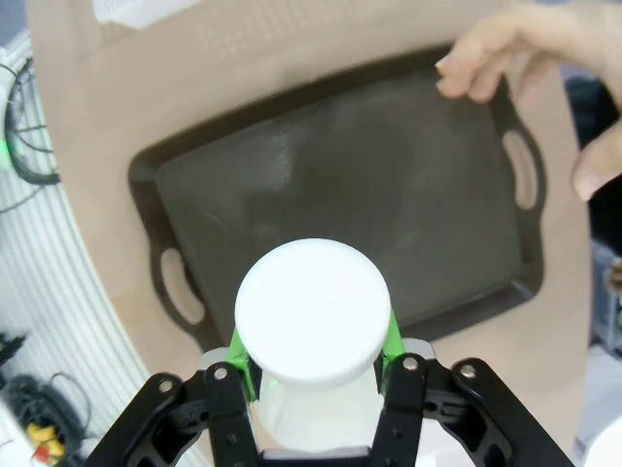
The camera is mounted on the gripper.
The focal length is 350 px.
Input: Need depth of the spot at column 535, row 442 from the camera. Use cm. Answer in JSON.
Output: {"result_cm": 6.5}
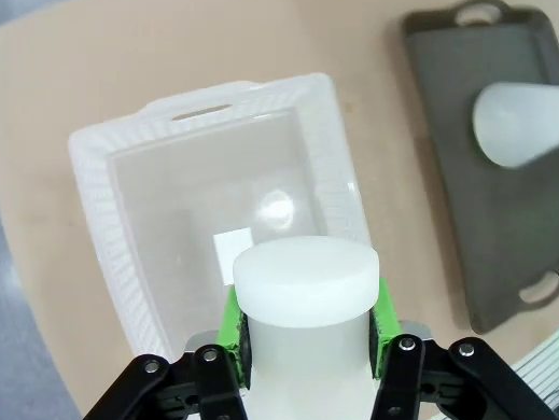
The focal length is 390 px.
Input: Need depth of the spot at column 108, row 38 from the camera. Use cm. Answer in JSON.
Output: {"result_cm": 33.1}
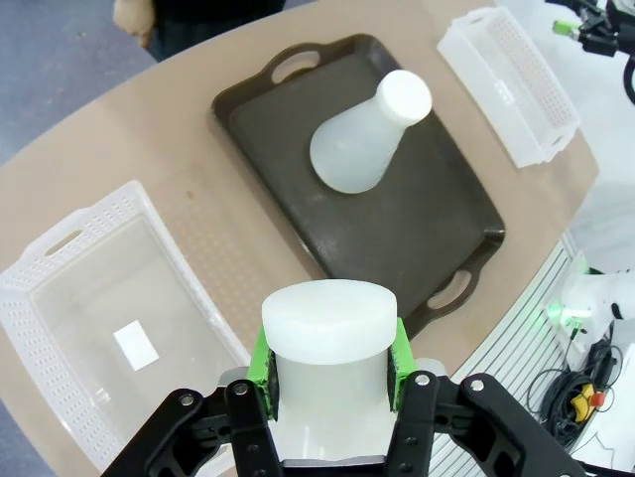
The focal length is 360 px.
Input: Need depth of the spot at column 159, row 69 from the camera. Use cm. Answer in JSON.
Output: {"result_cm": 41.4}
